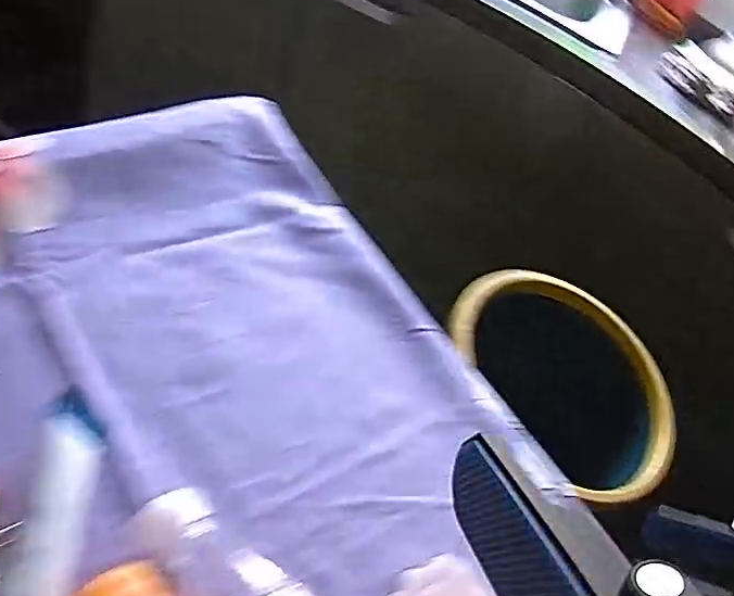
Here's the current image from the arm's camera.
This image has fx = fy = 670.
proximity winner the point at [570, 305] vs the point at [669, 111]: the point at [570, 305]
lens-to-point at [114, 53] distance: 1064 mm
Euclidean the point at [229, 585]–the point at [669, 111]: 701 mm
